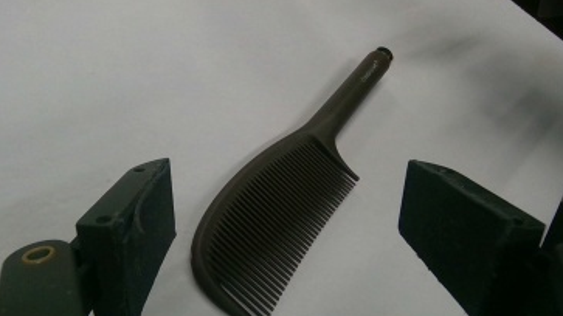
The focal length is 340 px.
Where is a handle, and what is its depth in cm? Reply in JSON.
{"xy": [324, 126], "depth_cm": 20.1}
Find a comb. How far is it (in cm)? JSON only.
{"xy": [272, 208], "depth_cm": 16.9}
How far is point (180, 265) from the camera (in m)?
0.14
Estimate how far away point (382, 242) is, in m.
0.19
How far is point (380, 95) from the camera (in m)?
0.26
